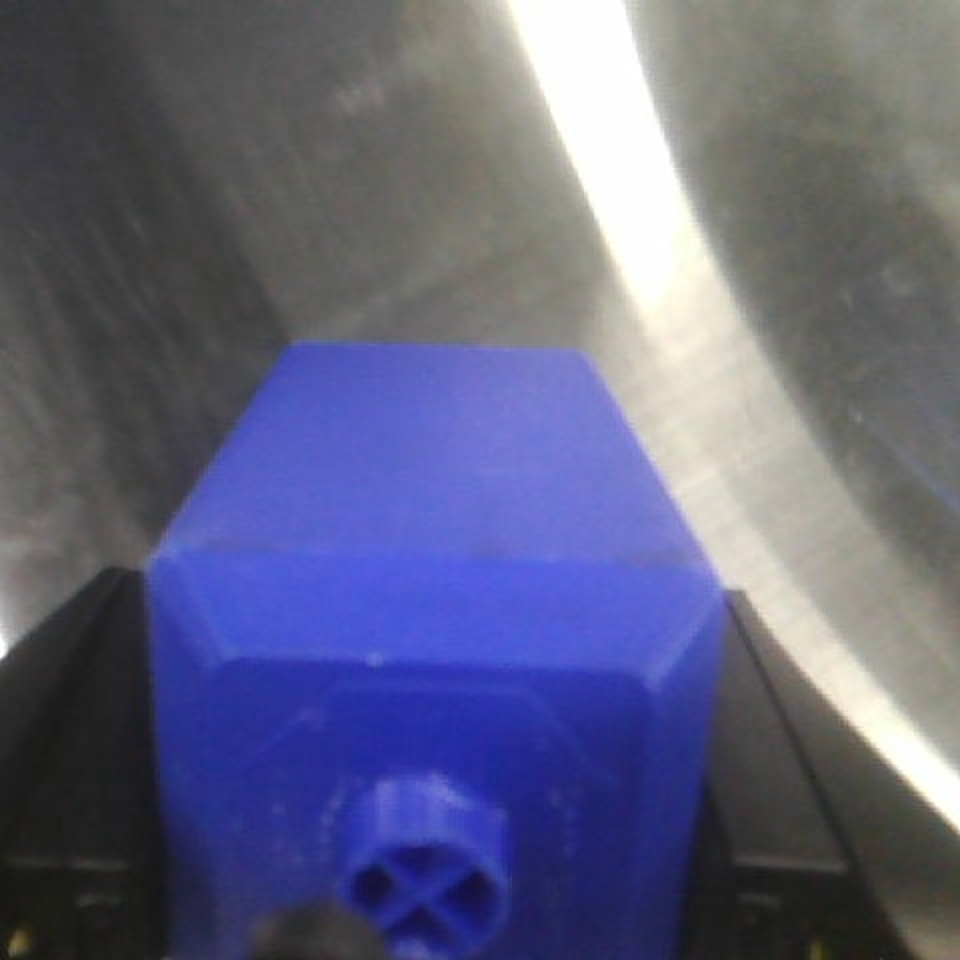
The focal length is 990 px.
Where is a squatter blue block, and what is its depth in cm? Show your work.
Position in the image: (437, 599)
Edge pixels: (154, 651), (716, 651)
Size in the image = 716 − 154 = 562 px
True size ≈ 4.5 cm
Depth = focal length × true size ÷ size in the image = 990 × 4.5 ÷ 562 = 7.9 cm
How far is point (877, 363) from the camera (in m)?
0.236
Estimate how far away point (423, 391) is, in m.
0.130
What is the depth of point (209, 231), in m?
0.227
